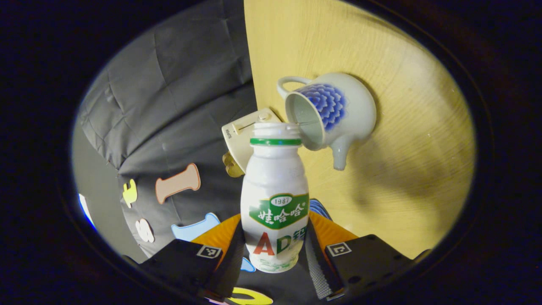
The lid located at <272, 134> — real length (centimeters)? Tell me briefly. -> Probably 3.1 cm.
